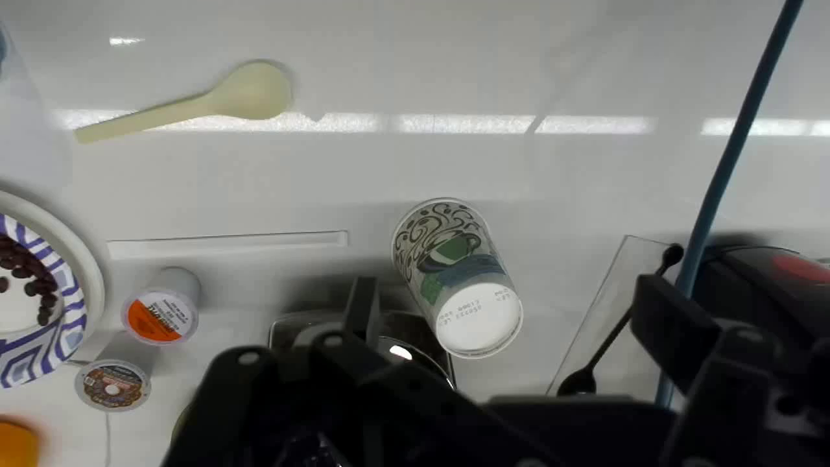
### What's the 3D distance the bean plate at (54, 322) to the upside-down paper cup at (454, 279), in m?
0.305

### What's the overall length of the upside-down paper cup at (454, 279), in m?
0.131

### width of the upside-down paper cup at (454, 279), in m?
0.067

